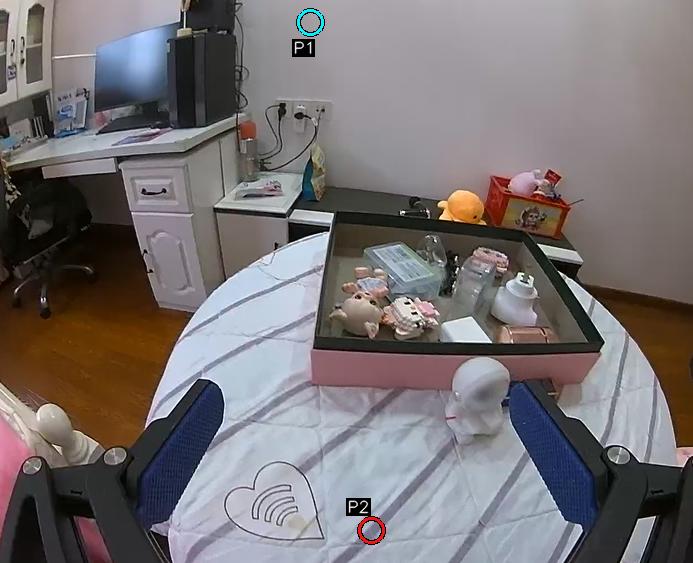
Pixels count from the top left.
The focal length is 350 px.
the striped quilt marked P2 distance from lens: 187 mm
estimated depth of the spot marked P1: 1117 mm
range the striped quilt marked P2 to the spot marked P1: 1545 mm
